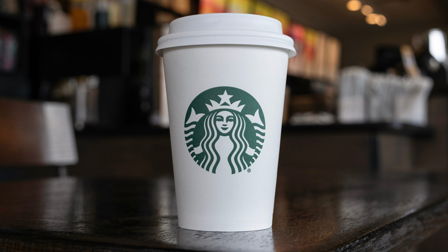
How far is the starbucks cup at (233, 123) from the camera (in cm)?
44.1
